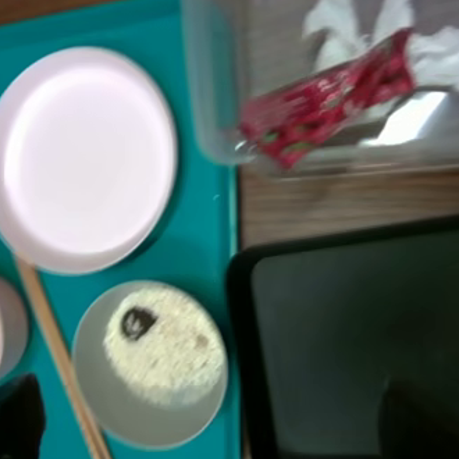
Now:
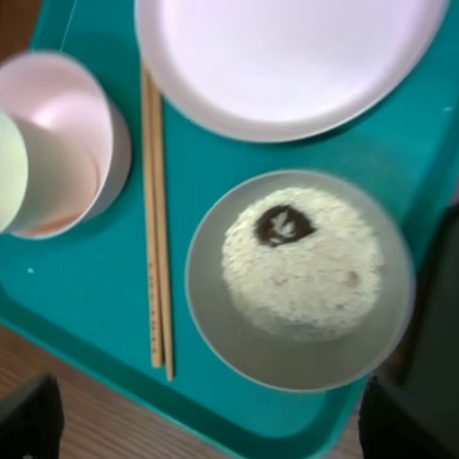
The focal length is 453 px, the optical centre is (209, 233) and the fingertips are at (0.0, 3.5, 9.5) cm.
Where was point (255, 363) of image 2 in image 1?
[163, 433]
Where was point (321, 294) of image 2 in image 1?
[186, 360]
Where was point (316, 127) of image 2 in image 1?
[136, 241]
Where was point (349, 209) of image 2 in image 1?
[174, 294]
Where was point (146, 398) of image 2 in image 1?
out of view
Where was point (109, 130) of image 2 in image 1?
out of view
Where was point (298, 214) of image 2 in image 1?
[141, 312]
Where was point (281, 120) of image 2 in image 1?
[115, 244]
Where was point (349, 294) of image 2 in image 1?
[206, 352]
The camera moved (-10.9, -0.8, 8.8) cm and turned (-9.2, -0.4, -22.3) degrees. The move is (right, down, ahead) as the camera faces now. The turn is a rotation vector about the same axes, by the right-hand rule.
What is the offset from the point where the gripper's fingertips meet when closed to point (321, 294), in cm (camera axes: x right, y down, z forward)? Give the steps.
Same point in image 1: (186, 360)
Lens distortion: small
Corrected for the turn = (186, 360) rotated by (9.2, 0.4, 22.3) degrees = (158, 269)
Disparity in x = 158 - 321 = -163 px
Pixels from centre = 158 - 209 = -51 px
Depth = (focal length * move right - pixels from centre * move ahead) / disparity = (453 * (-10.9) - (-51) * 8.8) / (-163) = (-4937.7 - (-448.8)) / (-163) = -4488.9 / (-163) = 27.5 cm
Right of the camera = (x - centre x) * depth / focal length = (321 - 209) * 27.5 / 453 = 6.8 cm
Down from the camera = (y - centre y) * depth / focal length = (294 - 233) * 27.5 / 453 = 3.7 cm
Offset = (right, down, depth) - fingertips = (6.8, 3.7, 27.5) - (0.0, 3.5, 9.5) = (6.8, 0.2, 18.0) cm
Would closing now pinch that exact spot? no
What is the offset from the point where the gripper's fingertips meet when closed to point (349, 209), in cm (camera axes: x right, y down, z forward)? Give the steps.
Same point in image 1: (174, 294)
Lens distortion: small
Corrected for the turn = (174, 294) rotated by (9.2, 0.4, 22.3) degrees = (171, 206)
Disparity in x = 171 - 349 = -178 px
Pixels from centre = 171 - 209 = -38 px
Depth = (focal length * move right - pixels from centre * move ahead) / disparity = (453 * (-10.9) - (-38) * 8.8) / (-178) = (-4937.7 - (-334.4)) / (-178) = -4603.3 / (-178) = 25.9 cm
Right of the camera = (x - centre x) * depth / focal length = (349 - 209) * 25.9 / 453 = 8.0 cm
Down from the camera = (y - centre y) * depth / focal length = (209 - 233) * 25.9 / 453 = -1.4 cm
Offset = (right, down, depth) - fingertips = (8.0, -1.4, 25.9) - (0.0, 3.5, 9.5) = (8.0, -4.9, 16.4) cm
Would closing now pinch that exact spot? no
